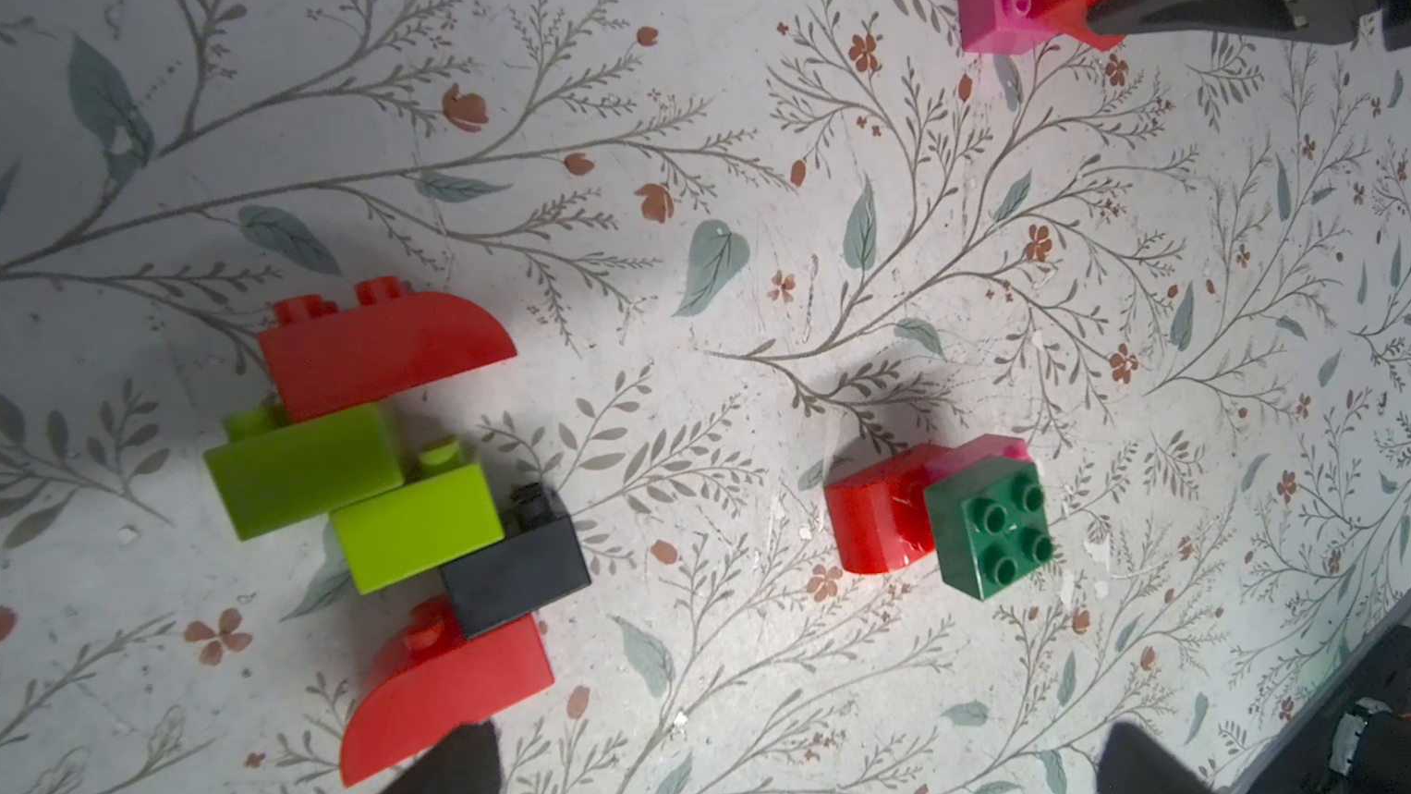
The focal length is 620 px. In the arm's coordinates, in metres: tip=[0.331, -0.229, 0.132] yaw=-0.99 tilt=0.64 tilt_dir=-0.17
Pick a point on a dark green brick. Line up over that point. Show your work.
Dark green brick: pixel (986, 505)
Going straight down, the gripper lands at: (627, 564)
Offset right in the image ≈ 0.092 m
Offset up in the image ≈ 0.020 m
Image right, in the arm's axes = (cos(yaw), sin(yaw)) = (cos(-0.99), sin(-0.99)) = (0.549, -0.836)
Image up, in the arm's axes = (-sin(yaw), cos(yaw)) = (0.836, 0.549)
Move = offset right × image right + offset up × image up = 0.092 × (0.549, -0.836) + 0.020 × (0.836, 0.549) = (0.067, -0.066) m
Target = tip + move = (0.331, -0.229) + (0.067, -0.066) = (0.398, -0.295) m
Length of the move = √(0.067² + (-0.066)²) = 0.094 m
Lined up already (within 0.02 m)? 0.094 ≥ 0.02, so no
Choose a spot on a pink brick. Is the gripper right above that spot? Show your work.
Pink brick: pixel (998, 27)
Going straight down, the gripper lands at: (627, 564)
Offset right in the image ≈ 0.133 m
Offset up in the image ≈ 0.178 m
Image right, in the arm's axes = (cos(yaw), sin(yaw)) = (cos(-0.99), sin(-0.99)) = (0.549, -0.836)
Image up, in the arm's axes = (-sin(yaw), cos(yaw)) = (0.836, 0.549)
Move = offset right × image right + offset up × image up = 0.133 × (0.549, -0.836) + 0.178 × (0.836, 0.549) = (0.222, -0.013) m
Target = tip + move = (0.331, -0.229) + (0.222, -0.013) = (0.553, -0.242) m
Length of the move = √(0.222² + (-0.013)²) = 0.222 m
Lined up (within 0.02 m)? 0.222 ≥ 0.02, so no
